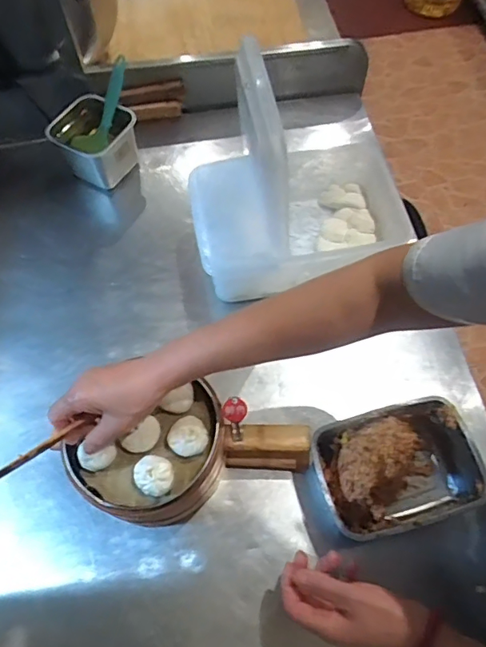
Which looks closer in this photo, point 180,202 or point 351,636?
point 351,636

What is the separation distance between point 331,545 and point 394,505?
0.320 ft

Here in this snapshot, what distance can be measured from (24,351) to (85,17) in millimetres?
606

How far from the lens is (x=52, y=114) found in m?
0.899

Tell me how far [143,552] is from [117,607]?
63 millimetres

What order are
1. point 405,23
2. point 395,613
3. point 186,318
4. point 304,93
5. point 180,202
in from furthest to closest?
point 405,23
point 304,93
point 180,202
point 186,318
point 395,613

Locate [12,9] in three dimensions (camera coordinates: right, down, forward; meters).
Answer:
(-0.359, -0.488, 0.772)

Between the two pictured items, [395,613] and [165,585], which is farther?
[165,585]

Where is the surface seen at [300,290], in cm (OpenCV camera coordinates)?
(5.2, -2.9, 44.1)

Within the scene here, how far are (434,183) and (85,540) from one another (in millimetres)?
1769

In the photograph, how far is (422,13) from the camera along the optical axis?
227.2 centimetres

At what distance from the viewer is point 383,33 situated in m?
2.236

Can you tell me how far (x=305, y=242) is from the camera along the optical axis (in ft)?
2.616

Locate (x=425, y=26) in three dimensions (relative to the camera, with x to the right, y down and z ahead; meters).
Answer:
(0.856, -1.392, 2.329)

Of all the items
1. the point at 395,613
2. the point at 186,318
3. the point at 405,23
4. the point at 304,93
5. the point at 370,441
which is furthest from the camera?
the point at 405,23

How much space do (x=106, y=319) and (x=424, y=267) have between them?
0.497m

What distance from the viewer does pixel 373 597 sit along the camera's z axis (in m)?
0.449

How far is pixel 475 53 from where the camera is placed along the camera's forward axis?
7.250ft

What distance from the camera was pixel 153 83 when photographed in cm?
88.5

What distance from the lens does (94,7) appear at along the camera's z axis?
34.40 inches

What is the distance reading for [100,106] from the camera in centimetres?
82.9

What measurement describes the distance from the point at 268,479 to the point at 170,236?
0.417 m

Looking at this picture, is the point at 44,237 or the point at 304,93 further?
the point at 304,93
